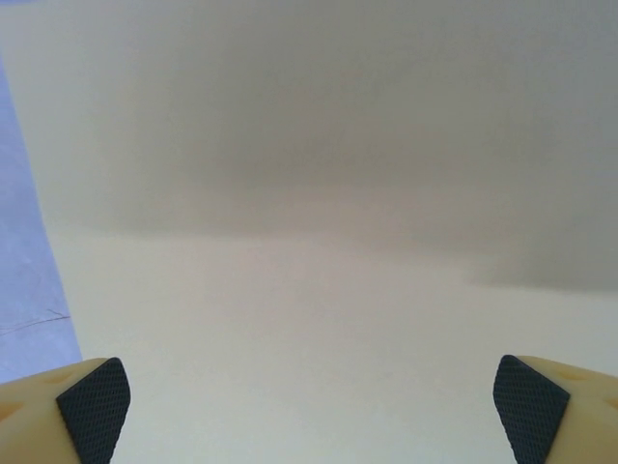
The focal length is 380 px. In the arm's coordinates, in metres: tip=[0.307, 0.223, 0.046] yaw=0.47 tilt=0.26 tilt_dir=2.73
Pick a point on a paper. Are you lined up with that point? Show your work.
Paper: at (318, 290)
Spot straight below the gripper: (327, 309)
Gap right in the image ≈ -0.004 m
Gap up in the image ≈ 0.006 m
Image right, in the arm's axes = (cos(yaw), sin(yaw)) = (cos(0.47), sin(0.47)) = (0.892, 0.453)
Image up, in the arm's axes = (-sin(yaw), cos(yaw)) = (-0.453, 0.892)
Move = gap right × image right + gap up × image up = -0.004 × (0.892, 0.453) + 0.006 × (-0.453, 0.892) = (-0.006, 0.004) m
New position = tip + move = (0.307, 0.223) + (-0.006, 0.004) = (0.301, 0.227) m
Distance to move = √((-0.006)² + 0.004²) = 0.007 m
Lined up (within 0.02 m)? 0.007 < 0.02, so yes
